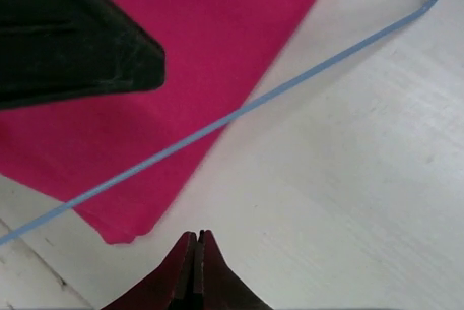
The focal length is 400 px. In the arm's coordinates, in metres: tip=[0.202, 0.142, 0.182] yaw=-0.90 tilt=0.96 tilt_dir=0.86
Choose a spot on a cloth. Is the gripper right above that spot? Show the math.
Cloth: at (221, 27)
Going straight down, the gripper lands at: (263, 226)
Gap right in the image: about -0.023 m
Gap up in the image: about 0.143 m
Image right, in the arm's axes = (cos(yaw), sin(yaw)) = (cos(-0.90), sin(-0.90)) = (0.622, -0.783)
Image up, in the arm's axes = (-sin(yaw), cos(yaw)) = (0.783, 0.622)
Move = gap right * image right + gap up * image up = -0.023 * (0.622, -0.783) + 0.143 * (0.783, 0.622) = (0.098, 0.107) m
Goal = tip + move = (0.202, 0.142) + (0.098, 0.107) = (0.300, 0.249) m
Distance to move = sqrt(0.098^2 + 0.107^2) = 0.145 m
Lined up (within 0.02 m)? 0.145 >= 0.02, so no
